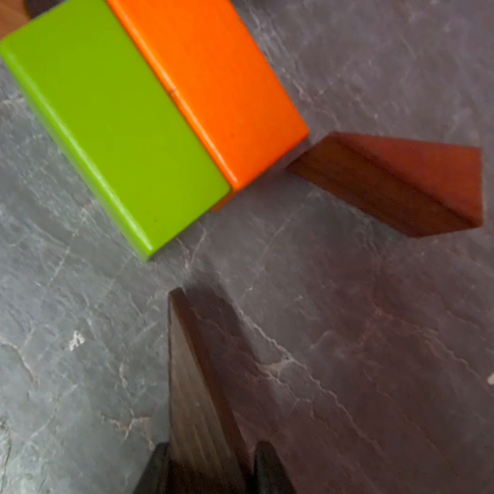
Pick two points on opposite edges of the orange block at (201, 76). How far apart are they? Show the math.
Physical size: about 2.9 cm
Opposite edges: (172, 96), (255, 41)
Apparent size = sqrt((255 - 172)^2 + (96 - 41)^2) = 100 px
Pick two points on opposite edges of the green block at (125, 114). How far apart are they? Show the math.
Physical size: about 3.1 cm
Opposite edges: (66, 155), (164, 88)
Apparent size = sqrt((164 - 66)^2 + (155 - 88)^2) = 119 px
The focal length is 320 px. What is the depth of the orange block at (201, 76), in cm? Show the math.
Depth = focal length * physical size / apparent size = 320 * 2.9 / 100 = 9.3 cm
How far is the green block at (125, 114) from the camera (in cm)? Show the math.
Depth = focal length * physical size / apparent size = 320 * 3.1 / 119 = 8.3 cm
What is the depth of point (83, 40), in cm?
8.2
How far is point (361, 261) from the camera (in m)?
0.134
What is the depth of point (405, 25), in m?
0.143
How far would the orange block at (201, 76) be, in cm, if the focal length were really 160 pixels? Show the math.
Depth = focal length * physical size / apparent size = 160 * 2.9 / 100 = 4.6 cm
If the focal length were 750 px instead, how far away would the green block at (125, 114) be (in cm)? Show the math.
Depth = focal length * physical size / apparent size = 750 * 3.1 / 119 = 19.5 cm
